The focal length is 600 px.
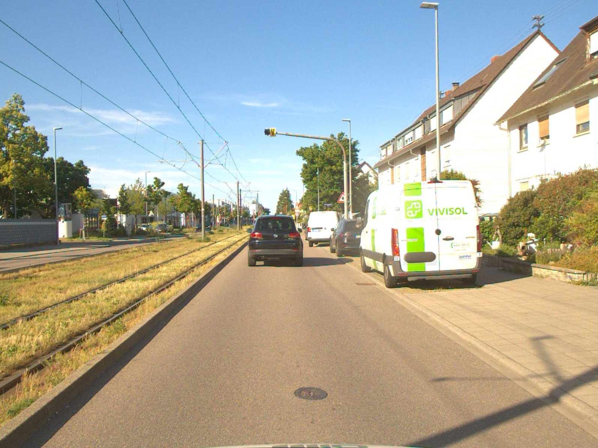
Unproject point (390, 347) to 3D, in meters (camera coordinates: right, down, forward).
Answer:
(1.14, 1.47, 7.58)

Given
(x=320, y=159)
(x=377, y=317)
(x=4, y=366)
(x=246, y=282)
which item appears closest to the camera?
(x=4, y=366)

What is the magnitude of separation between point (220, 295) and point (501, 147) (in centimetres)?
3114

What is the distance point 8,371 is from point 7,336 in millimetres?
2028

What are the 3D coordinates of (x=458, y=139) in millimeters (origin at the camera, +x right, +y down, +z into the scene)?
(10376, -5252, 39540)

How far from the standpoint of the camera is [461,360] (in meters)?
6.83

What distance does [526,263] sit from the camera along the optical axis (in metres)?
15.0

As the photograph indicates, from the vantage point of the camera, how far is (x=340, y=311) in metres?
10.4

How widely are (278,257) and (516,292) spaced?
902 centimetres

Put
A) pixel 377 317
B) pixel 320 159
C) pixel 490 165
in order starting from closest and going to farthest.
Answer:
1. pixel 377 317
2. pixel 490 165
3. pixel 320 159

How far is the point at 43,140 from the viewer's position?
2443 inches

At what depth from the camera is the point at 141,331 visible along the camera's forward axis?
771 cm

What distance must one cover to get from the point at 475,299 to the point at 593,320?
8.68 feet

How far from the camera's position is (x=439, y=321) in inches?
373

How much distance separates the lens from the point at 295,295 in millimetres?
12348

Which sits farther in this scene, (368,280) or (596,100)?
(596,100)

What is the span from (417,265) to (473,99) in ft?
97.3

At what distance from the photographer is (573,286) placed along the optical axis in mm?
12119

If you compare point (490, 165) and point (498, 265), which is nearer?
point (498, 265)

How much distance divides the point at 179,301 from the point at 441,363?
555 centimetres

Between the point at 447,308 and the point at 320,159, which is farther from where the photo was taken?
the point at 320,159

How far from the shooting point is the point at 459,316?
9.46 m

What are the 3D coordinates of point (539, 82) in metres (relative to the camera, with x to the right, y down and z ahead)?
(11.61, -6.51, 29.36)
